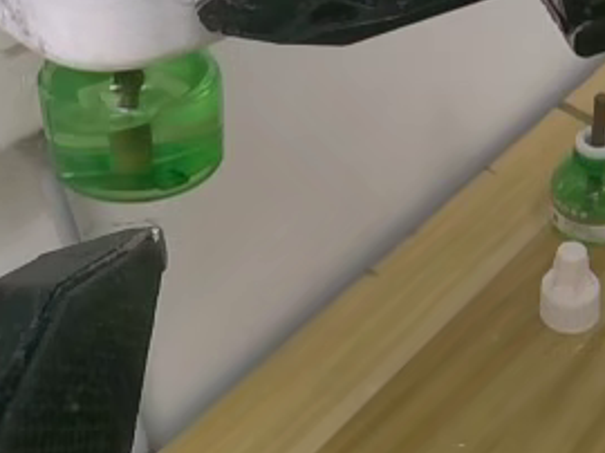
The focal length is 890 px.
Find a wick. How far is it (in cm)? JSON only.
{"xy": [599, 117], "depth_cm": 43.2}
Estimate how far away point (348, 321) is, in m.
0.425
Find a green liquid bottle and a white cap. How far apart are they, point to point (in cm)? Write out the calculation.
Green liquid bottle: at (133, 122), depth ≈ 18.9 cm
White cap: at (570, 292), depth ≈ 40.4 cm
Gap across the image ≈ 15.0 cm
Depth gap = 40.4 − 18.9 = 21.5 cm
Distance = √(gap across the image² + depth gap²) = √(15.0² + 21.5²) = 26.2 cm
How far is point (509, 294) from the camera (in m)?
0.428
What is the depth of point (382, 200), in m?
0.446
